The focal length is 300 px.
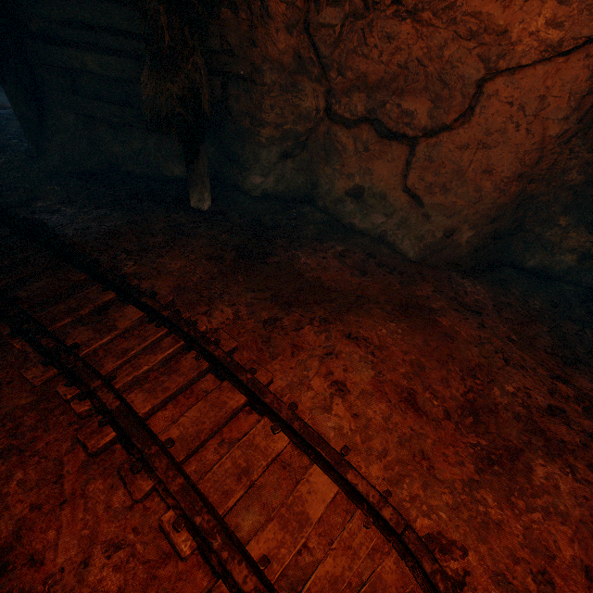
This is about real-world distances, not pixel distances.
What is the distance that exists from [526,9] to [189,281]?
12.9ft

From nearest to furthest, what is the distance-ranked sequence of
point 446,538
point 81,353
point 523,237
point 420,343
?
1. point 446,538
2. point 81,353
3. point 420,343
4. point 523,237

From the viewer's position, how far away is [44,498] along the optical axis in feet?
5.50

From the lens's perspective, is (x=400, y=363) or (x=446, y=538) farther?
(x=400, y=363)

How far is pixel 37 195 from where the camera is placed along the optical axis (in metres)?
4.00

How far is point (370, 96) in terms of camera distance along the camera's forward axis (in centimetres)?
348

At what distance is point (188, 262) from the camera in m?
3.29

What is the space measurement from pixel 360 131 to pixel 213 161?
244 centimetres

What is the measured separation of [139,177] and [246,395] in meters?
4.38

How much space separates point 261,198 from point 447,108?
273cm

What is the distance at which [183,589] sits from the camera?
1.46 metres

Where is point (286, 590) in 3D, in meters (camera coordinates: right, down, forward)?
(-0.05, 1.49, 1.50)

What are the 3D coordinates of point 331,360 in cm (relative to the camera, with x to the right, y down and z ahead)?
(28, 52, 241)

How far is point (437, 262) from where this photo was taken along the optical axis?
3787mm

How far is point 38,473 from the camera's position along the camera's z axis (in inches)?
68.2

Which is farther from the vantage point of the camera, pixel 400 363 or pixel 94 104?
pixel 94 104

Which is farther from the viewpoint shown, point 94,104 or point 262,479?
point 94,104

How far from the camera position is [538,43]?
2662 millimetres

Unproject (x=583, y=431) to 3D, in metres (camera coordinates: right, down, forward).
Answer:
(2.17, 1.02, 2.25)

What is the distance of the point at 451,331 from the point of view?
281 cm

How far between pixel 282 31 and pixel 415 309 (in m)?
3.27

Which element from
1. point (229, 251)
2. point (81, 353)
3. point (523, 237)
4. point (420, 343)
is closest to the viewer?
point (81, 353)

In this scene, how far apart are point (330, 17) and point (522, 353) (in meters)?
3.91
